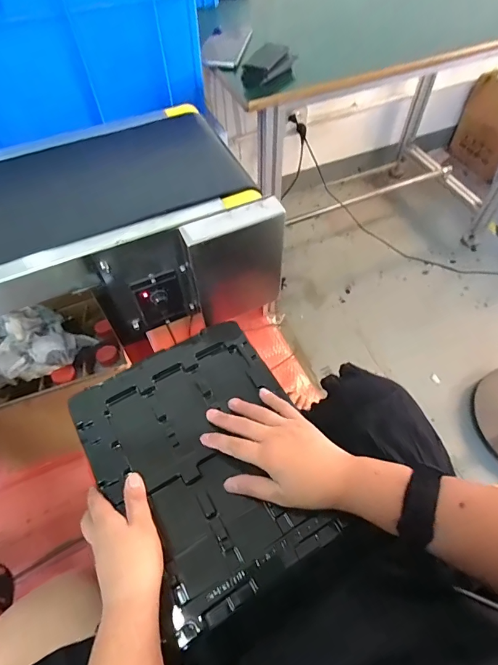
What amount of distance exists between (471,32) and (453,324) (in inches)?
32.77

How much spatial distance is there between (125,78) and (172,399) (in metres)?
0.560

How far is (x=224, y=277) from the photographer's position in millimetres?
695

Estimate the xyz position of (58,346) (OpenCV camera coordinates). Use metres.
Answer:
(-0.416, 0.032, 0.855)

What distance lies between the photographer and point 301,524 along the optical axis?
0.389 meters

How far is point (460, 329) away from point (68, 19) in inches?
51.54

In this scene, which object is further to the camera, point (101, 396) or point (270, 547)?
point (101, 396)

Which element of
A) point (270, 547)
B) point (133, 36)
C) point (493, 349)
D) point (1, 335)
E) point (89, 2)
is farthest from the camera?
point (493, 349)

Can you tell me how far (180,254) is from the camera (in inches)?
18.80

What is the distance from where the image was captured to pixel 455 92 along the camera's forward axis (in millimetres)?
1558

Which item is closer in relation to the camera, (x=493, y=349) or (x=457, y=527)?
(x=457, y=527)

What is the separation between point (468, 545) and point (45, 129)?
2.647ft

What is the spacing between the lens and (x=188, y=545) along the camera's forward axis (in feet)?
1.218

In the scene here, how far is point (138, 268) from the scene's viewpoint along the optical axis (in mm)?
470

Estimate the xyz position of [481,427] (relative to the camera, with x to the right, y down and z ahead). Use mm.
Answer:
(660, 269, 1112)

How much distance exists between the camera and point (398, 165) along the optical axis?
1.683 meters

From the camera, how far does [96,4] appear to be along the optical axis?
569mm

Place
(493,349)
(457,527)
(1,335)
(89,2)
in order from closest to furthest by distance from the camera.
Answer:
(457,527)
(89,2)
(1,335)
(493,349)

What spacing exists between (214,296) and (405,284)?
958 mm

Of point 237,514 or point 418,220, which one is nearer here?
point 237,514

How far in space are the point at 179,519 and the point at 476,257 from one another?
1.549 meters

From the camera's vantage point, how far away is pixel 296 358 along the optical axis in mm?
1206

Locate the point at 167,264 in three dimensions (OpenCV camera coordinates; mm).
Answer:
(-101, -83, 482)
